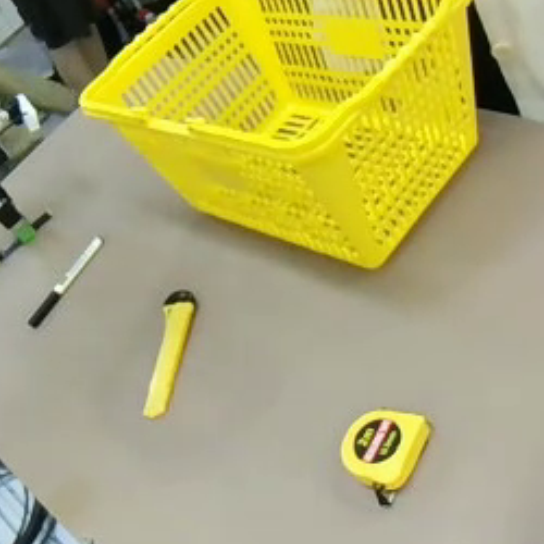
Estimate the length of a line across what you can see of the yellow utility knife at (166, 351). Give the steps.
True span ~ 13.6 cm
Opposite edges: (149, 415), (184, 292)
Span in pixels = sqrt((184 - 149)**2 + (415 - 292)**2) = 128 px
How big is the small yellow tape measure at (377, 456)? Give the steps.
True span ~ 5.7 cm
Opposite edges: (365, 481), (400, 413)
Span in pixels = sqrt((400 - 365)**2 + (481 - 413)**2) = 76 px
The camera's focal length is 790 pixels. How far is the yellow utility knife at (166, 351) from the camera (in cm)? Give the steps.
Depth = focal length * true span / span in pixels = 790 * 13.6 / 128 = 83.9 cm
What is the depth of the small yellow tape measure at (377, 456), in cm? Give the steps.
Depth = focal length * true span / span in pixels = 790 * 5.7 / 76 = 59.2 cm
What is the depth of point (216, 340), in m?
0.821
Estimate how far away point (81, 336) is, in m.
0.951
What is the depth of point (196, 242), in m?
0.938
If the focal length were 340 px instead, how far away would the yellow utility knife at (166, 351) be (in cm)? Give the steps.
Depth = focal length * true span / span in pixels = 340 * 13.6 / 128 = 36.1 cm
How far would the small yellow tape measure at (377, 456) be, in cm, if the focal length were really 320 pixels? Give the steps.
Depth = focal length * true span / span in pixels = 320 * 5.7 / 76 = 24.0 cm
